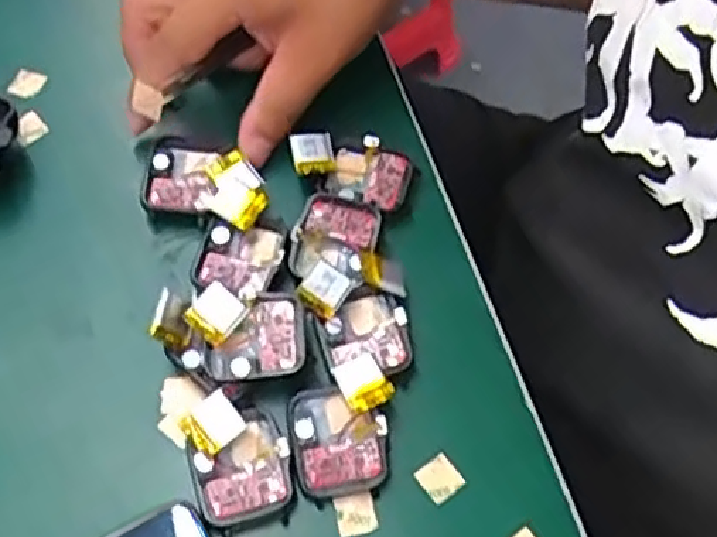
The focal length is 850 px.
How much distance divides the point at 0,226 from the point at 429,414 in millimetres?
221

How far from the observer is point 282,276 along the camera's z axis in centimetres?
38.3

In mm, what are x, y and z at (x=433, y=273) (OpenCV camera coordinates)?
(33, 2, 376)

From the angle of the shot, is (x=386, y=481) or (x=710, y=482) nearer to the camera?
(x=710, y=482)

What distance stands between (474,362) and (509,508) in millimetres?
61

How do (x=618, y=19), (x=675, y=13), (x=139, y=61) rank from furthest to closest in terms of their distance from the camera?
(x=139, y=61)
(x=618, y=19)
(x=675, y=13)

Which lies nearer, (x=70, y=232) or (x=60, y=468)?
(x=60, y=468)

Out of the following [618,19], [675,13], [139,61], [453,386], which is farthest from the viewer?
[139,61]

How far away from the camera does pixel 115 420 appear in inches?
13.83

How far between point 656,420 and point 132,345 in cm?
21.9

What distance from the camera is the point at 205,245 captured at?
1.271 ft

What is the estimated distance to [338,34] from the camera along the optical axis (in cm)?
39.1

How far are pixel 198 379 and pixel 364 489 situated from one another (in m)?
0.082

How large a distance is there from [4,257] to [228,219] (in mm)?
106

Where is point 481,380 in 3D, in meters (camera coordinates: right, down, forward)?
(0.052, 0.048, 0.361)

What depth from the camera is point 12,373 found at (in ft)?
1.195

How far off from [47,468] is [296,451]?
100mm

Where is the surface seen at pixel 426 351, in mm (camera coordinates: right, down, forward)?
(29, 35, 364)

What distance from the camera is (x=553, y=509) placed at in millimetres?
342

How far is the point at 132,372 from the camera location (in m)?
0.364

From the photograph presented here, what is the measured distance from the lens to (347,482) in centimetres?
34.1

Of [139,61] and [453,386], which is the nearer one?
[453,386]

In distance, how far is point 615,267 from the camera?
33.8cm
